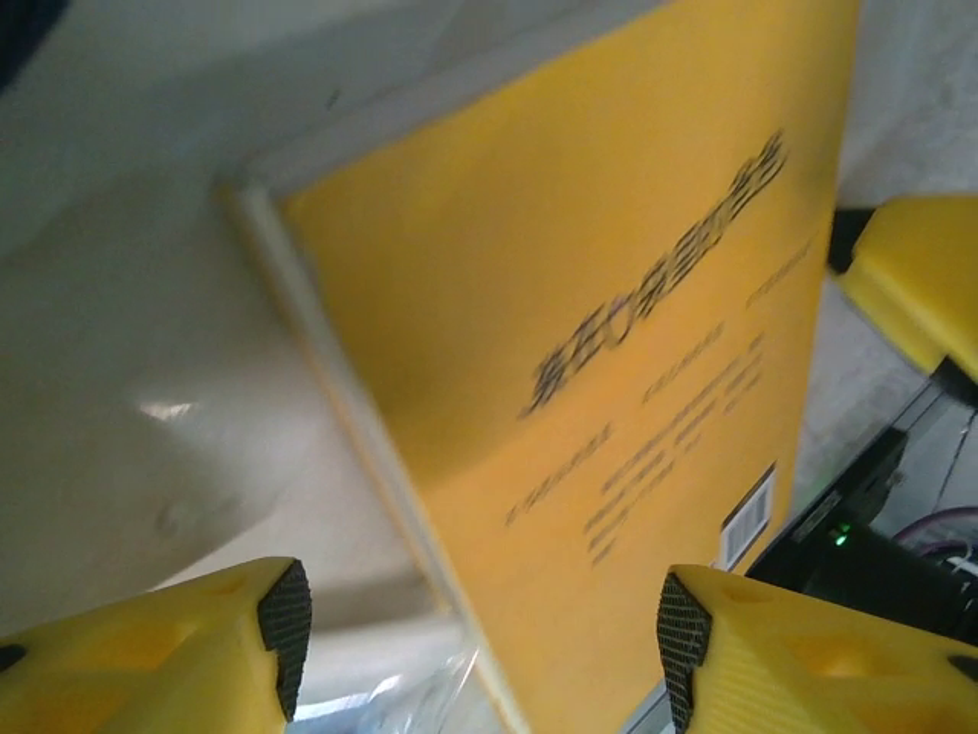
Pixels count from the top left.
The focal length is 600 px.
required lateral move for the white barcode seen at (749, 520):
right
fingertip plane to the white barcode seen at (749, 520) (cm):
10.2
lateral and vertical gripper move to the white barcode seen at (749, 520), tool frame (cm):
right 9.6, down 7.1
